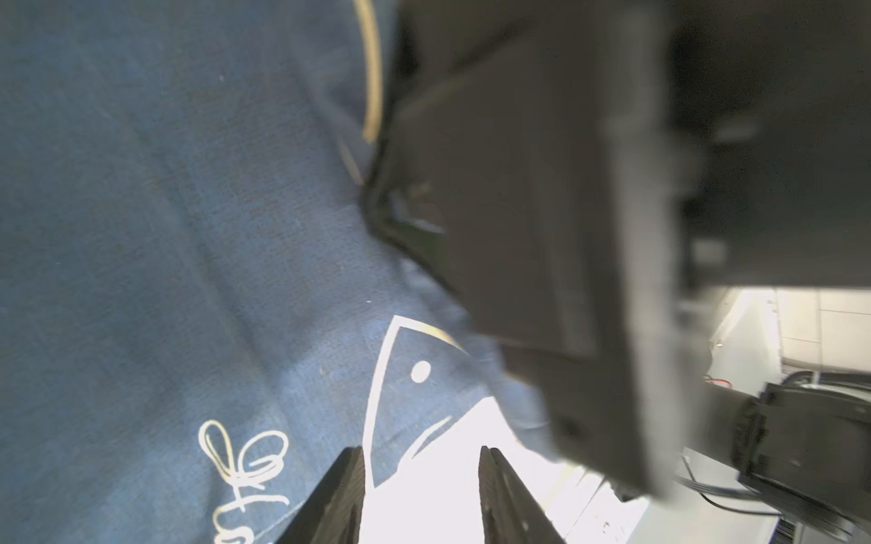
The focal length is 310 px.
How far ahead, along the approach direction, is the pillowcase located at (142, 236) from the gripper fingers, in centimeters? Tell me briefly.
To be level with the pillowcase located at (142, 236), the gripper must still advance 4.7 cm.
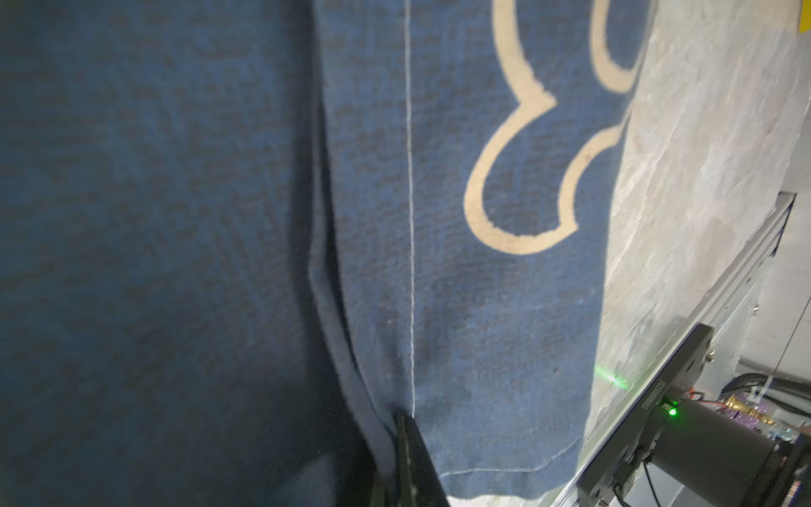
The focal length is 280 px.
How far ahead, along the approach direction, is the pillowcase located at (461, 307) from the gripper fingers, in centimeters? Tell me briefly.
To be level with the pillowcase located at (461, 307), the gripper must still advance 0.7 cm.
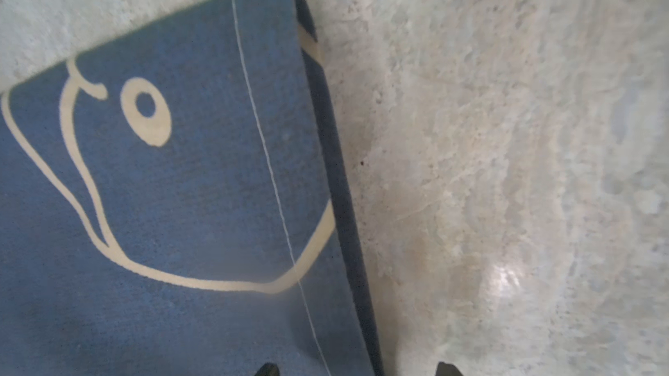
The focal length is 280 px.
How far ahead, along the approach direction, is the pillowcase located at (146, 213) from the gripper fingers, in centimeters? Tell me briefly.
To be level with the pillowcase located at (146, 213), the gripper must still advance 3.2 cm.
